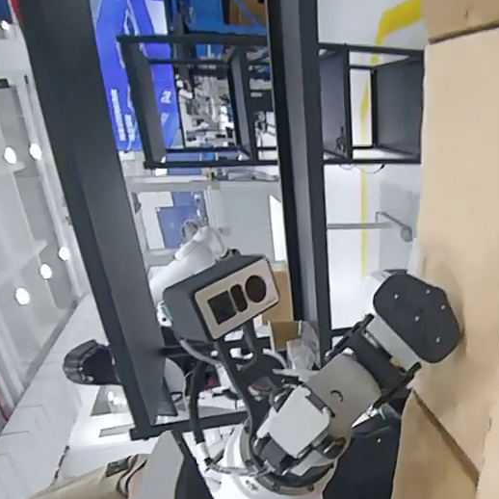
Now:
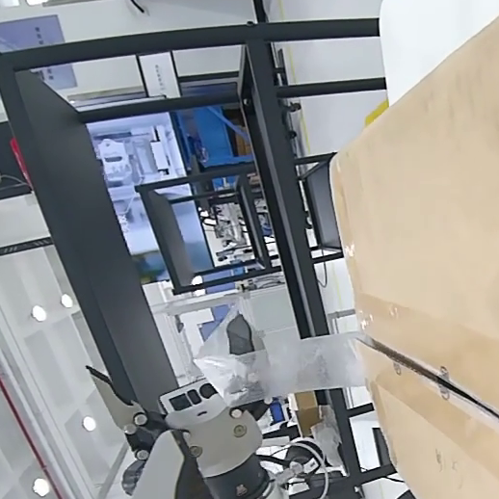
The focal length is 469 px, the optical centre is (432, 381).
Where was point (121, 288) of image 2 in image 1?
[100, 153]
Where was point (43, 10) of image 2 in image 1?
out of view
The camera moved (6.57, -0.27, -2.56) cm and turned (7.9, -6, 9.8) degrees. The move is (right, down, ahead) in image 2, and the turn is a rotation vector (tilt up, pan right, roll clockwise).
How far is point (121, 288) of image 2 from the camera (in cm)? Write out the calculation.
In image 1: (100, 153)
Lens distortion: too large to triangulate
Depth ≈ 80.1 cm
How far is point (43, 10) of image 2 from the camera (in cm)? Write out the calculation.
In image 1: out of view, so can't triangulate
Depth ≈ 246.2 cm
